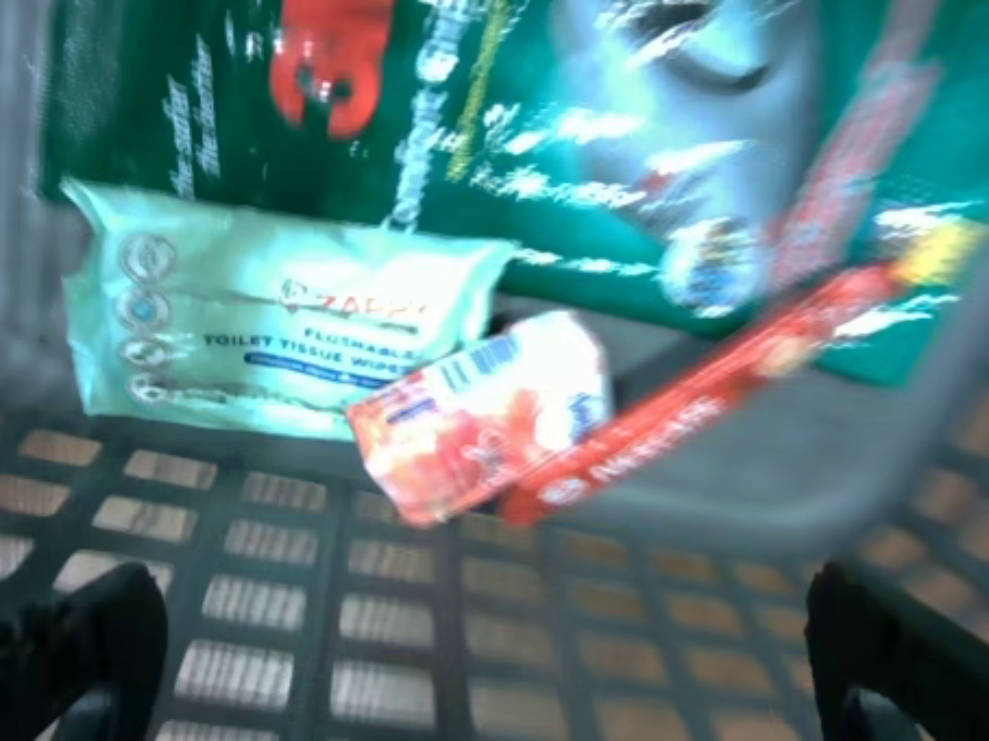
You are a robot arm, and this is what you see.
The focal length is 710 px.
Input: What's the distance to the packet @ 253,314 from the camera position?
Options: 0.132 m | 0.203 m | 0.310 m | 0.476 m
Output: 0.203 m
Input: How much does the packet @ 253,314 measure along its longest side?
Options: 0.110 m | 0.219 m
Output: 0.110 m
